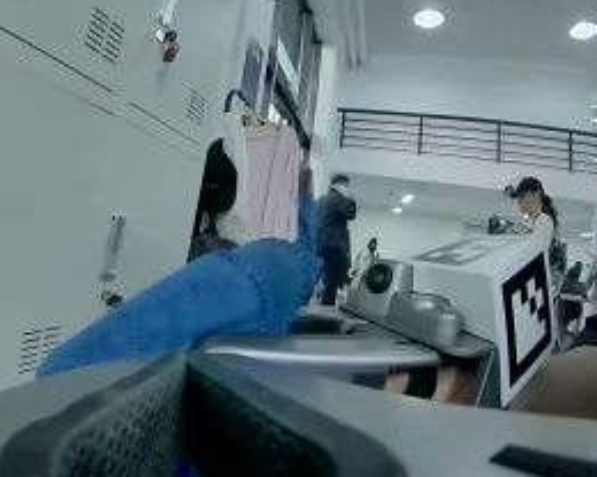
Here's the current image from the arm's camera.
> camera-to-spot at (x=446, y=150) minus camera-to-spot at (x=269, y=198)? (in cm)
437.2
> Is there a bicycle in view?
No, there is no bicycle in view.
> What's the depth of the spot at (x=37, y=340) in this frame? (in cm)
36.7
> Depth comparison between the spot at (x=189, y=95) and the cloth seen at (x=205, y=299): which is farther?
spot at (x=189, y=95)
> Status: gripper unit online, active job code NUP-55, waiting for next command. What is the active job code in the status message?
The active job code is NUP-55.
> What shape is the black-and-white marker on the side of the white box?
The marker is square, though it looks slanted from this angle.
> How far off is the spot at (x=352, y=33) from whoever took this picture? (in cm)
524.4
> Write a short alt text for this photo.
A wrist-level view of a room with pale lockers, hanging clothes, a blue cloth and people in the background.
